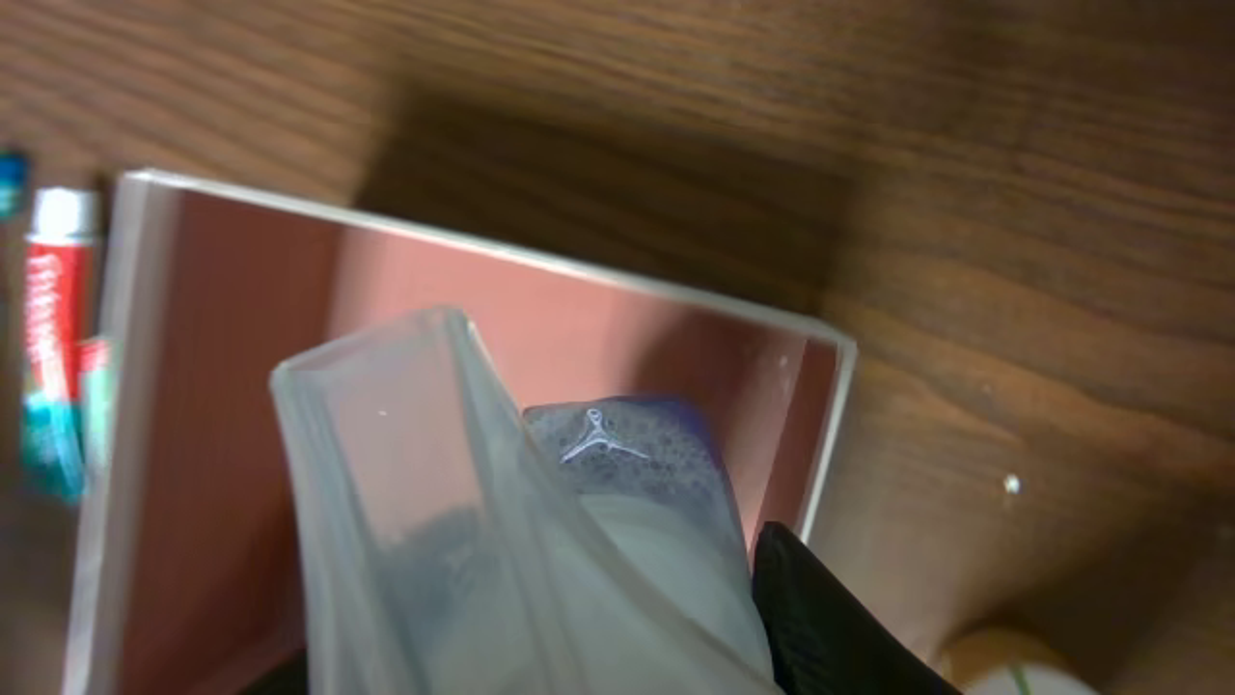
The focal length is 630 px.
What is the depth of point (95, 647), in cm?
18.3
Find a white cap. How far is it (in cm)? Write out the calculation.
Pixel: (62, 203)
Edge pixels: (62, 188), (62, 236)
Span in pixels = 236 - 188 = 48 px
Real span ≈ 2.0 cm
Distance = focal length × real span / span in pixels = 630 × 2.0 / 48 = 26.2 cm
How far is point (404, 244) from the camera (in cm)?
24.6
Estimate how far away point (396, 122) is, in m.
0.244
